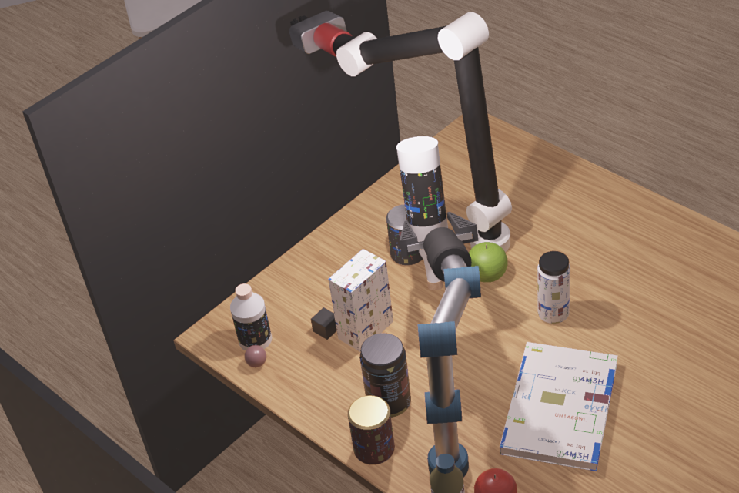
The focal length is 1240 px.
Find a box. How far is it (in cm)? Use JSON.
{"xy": [361, 299], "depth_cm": 231.5}
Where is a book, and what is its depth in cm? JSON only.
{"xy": [560, 406], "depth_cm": 222.7}
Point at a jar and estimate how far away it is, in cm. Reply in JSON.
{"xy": [386, 371], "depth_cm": 218.0}
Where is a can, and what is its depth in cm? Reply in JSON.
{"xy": [371, 430], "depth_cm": 212.8}
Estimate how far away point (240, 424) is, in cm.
324.2
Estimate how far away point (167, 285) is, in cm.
278.7
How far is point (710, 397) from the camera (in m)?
2.237
